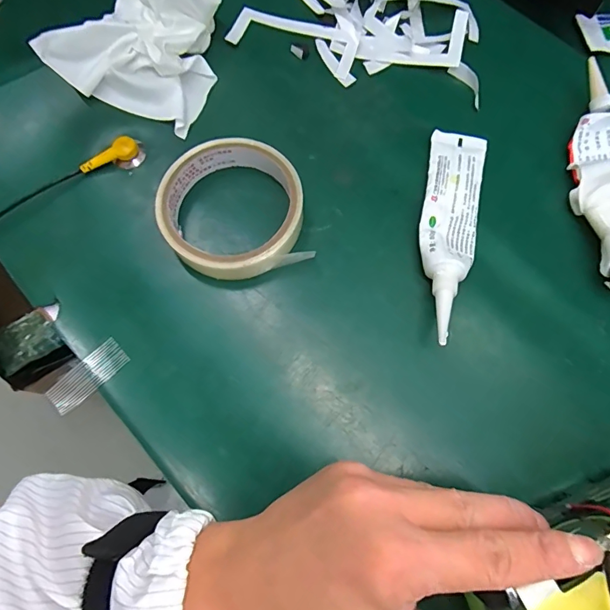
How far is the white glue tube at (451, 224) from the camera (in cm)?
27.6
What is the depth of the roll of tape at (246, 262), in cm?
27.9
